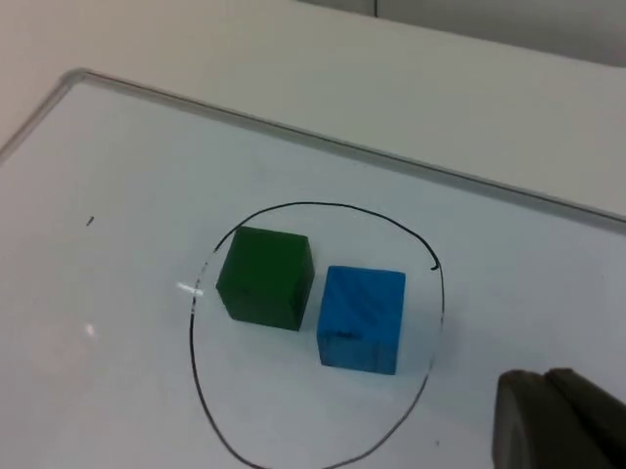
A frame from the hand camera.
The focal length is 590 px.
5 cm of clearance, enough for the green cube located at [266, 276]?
nope
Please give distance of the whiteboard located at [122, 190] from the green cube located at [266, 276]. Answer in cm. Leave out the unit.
18.7
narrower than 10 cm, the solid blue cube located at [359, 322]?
yep
